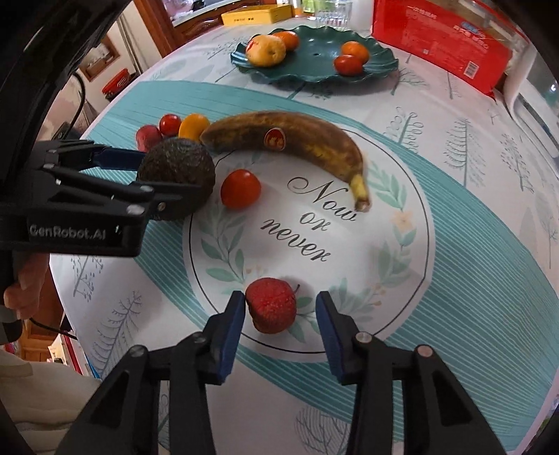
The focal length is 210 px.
(1) closest to cam between the tomato at (241, 187) and the dark green scalloped plate?
Solution: the tomato
(2) How far should the jaws open to grab the tomato at (241, 187) in millimetres?
Solution: about 31 mm
(3) What's the distance from my viewpoint to the avocado in millimetres?
Solution: about 119 mm
